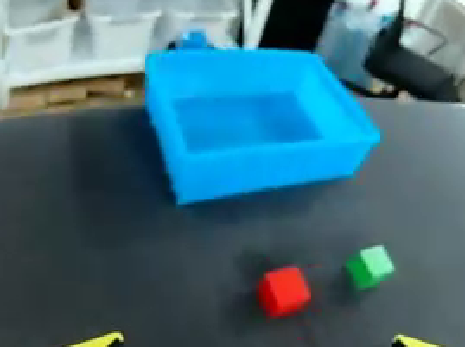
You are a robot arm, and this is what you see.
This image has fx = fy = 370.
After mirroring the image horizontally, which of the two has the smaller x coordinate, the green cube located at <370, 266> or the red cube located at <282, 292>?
The green cube
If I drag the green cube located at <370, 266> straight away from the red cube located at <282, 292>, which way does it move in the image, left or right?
Right
